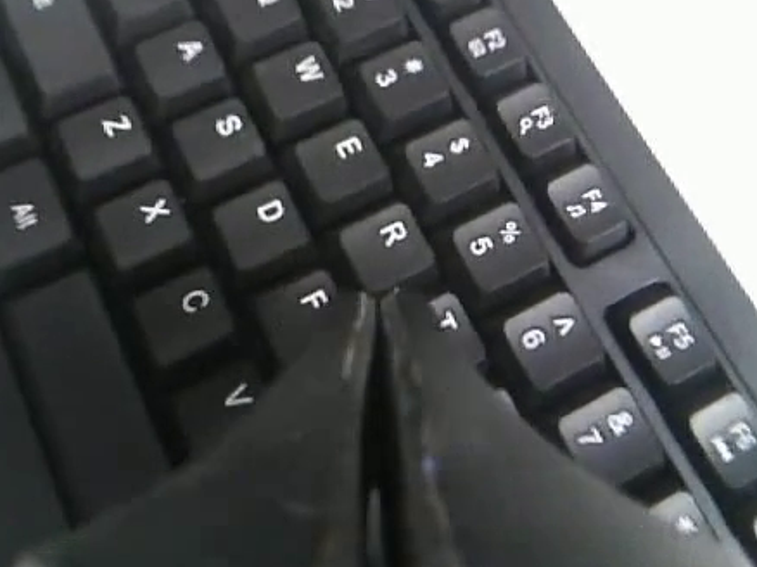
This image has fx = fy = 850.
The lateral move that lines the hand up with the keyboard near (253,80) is 0.02 m to the left.
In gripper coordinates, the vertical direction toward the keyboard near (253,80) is up.
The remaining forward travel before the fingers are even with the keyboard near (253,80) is 0.06 m.
